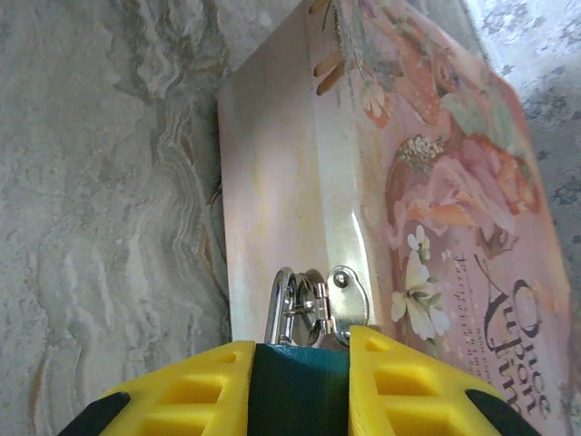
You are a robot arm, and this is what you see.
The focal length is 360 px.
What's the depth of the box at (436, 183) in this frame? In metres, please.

0.133 m.

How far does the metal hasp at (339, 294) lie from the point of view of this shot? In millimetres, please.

104 mm.

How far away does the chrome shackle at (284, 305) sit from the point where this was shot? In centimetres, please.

10.6 cm.

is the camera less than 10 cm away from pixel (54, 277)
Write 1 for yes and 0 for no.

0

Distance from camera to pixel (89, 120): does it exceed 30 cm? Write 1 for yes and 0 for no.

0

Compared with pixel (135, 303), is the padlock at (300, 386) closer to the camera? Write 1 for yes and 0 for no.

1

